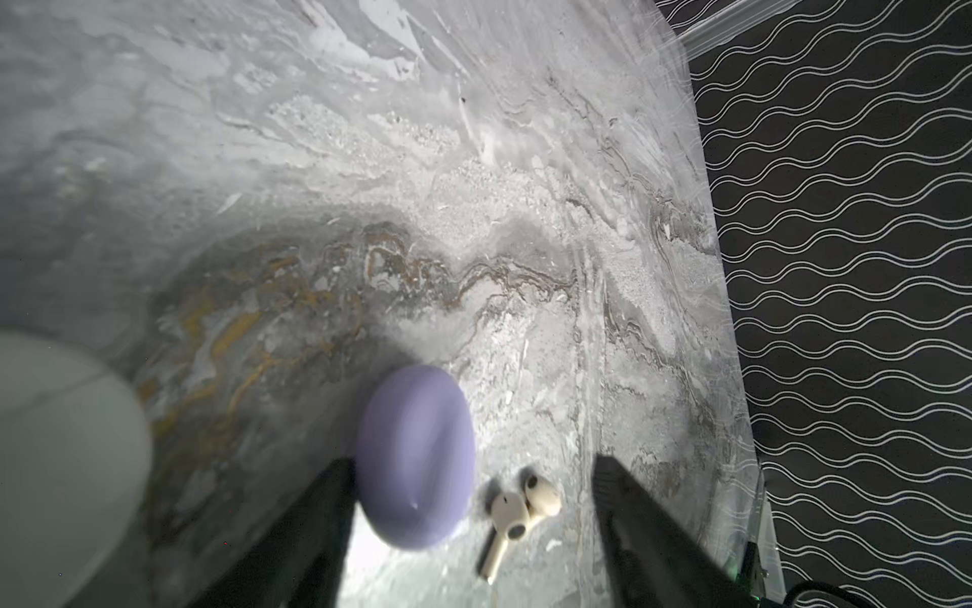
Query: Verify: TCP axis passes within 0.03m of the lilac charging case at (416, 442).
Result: Yes
